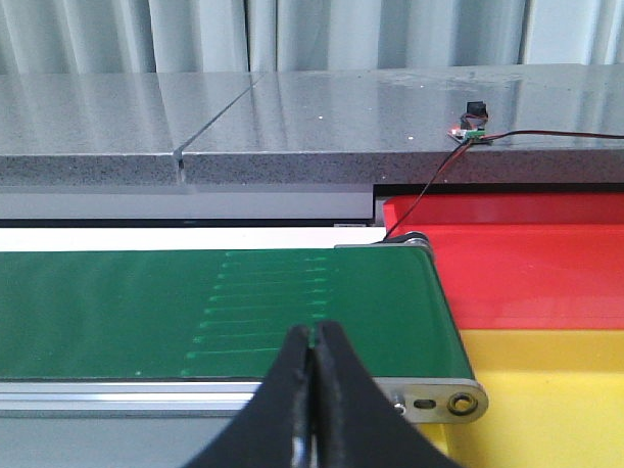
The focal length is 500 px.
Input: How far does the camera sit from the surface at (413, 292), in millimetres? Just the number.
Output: 348
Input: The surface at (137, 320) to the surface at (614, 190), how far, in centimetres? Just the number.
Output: 52.4
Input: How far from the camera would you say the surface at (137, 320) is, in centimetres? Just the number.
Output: 33.2
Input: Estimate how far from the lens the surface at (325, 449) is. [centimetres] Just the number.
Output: 8.7
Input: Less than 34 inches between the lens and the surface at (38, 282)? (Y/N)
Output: Y
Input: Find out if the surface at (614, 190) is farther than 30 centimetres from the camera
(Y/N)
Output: Y
